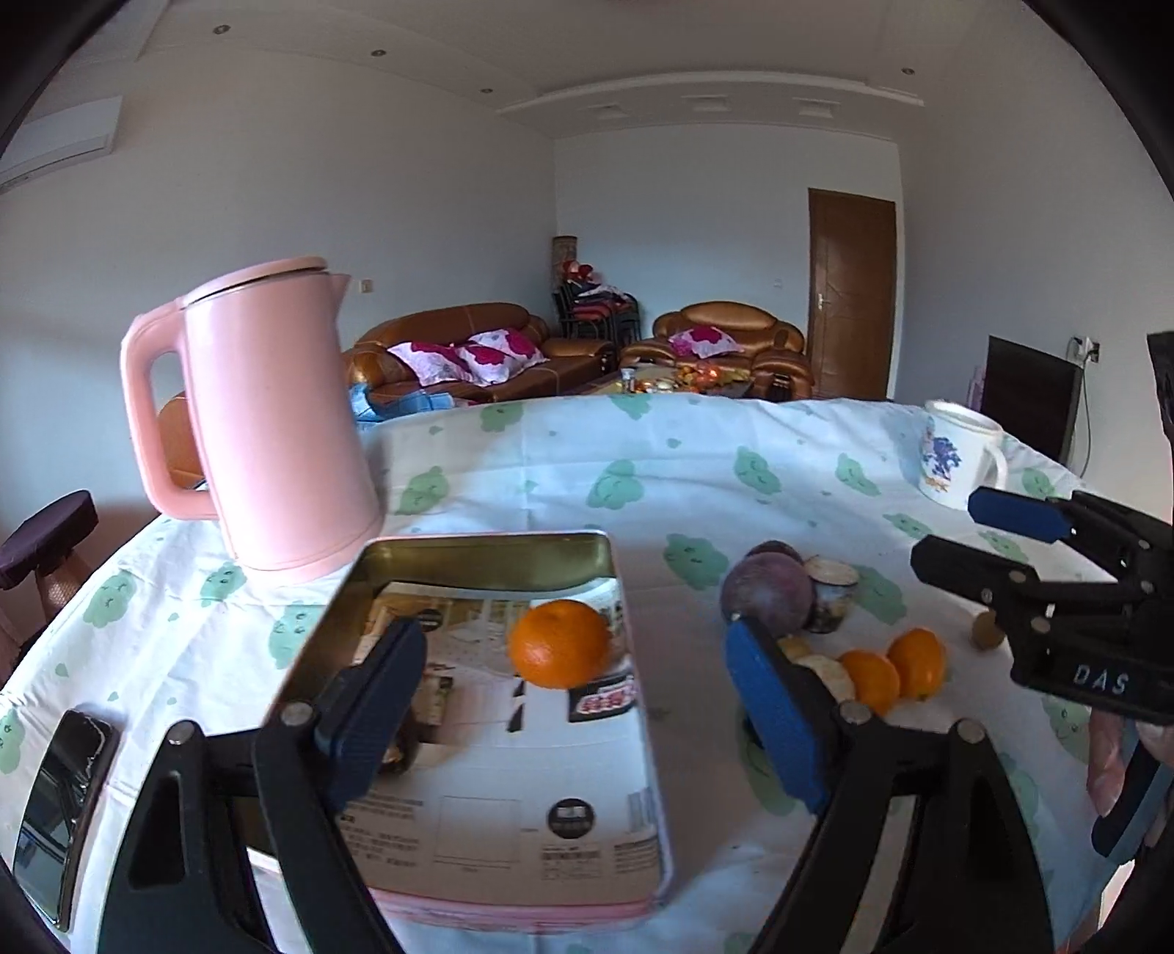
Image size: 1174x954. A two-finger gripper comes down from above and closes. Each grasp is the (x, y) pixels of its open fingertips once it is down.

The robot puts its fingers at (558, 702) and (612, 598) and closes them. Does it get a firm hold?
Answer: No

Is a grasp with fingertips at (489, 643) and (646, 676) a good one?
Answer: Yes

